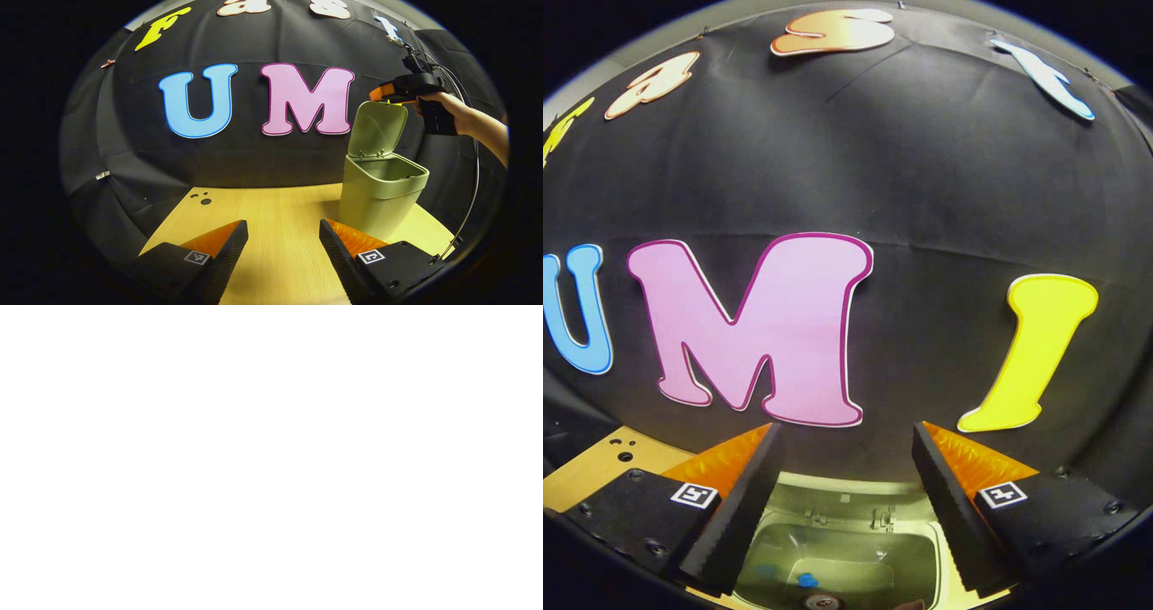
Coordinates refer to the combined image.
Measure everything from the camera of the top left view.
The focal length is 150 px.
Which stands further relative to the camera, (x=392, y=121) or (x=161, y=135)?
(x=161, y=135)

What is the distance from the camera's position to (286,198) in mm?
618

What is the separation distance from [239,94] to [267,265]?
2.003 ft

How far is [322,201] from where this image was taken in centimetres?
58.4

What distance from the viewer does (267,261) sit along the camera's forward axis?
316 mm

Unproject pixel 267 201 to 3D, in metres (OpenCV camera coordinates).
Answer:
(-0.021, 0.235, 0.608)

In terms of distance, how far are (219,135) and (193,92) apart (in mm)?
213

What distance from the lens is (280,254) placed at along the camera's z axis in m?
0.34

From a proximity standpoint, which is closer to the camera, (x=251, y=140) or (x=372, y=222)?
(x=372, y=222)

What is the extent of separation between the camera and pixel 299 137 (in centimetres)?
55.2

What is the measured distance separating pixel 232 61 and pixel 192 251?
22.01 inches

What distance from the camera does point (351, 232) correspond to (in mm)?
100

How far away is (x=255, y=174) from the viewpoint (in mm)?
630

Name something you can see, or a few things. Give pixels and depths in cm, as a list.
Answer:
- wooden tabletop (271, 227): 46.2 cm

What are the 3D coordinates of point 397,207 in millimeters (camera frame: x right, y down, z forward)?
(313, 156, 250)

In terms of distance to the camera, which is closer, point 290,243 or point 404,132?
point 290,243

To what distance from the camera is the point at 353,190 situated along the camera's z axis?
343 millimetres

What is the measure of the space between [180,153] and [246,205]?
0.38 m
